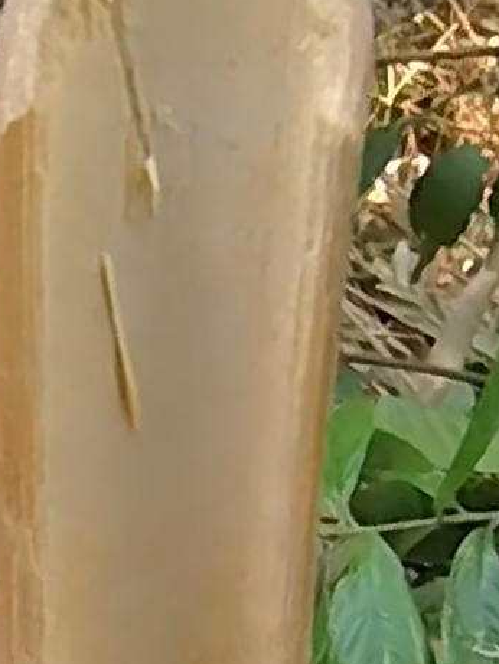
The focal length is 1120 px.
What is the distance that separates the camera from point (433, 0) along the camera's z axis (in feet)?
6.628

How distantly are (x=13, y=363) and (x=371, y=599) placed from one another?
399mm

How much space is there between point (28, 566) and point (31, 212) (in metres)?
0.043

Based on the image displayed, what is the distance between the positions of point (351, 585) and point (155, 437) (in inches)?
14.96

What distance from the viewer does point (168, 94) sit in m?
0.129

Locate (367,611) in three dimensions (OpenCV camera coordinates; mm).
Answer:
(52, 124, 493)

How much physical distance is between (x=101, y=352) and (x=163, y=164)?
2.4 centimetres

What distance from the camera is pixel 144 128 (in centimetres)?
13.0

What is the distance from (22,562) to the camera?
0.130 meters

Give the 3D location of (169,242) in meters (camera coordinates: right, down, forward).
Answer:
(-0.010, -0.011, 0.135)

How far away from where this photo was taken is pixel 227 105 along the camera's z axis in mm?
129

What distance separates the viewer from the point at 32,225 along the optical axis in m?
0.119

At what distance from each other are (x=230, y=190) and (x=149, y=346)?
2.2 cm

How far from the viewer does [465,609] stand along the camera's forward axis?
0.509 meters

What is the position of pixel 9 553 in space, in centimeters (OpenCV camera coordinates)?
(-2.8, 2.6, 12.9)

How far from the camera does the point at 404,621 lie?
492 millimetres

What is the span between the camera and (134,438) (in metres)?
0.141
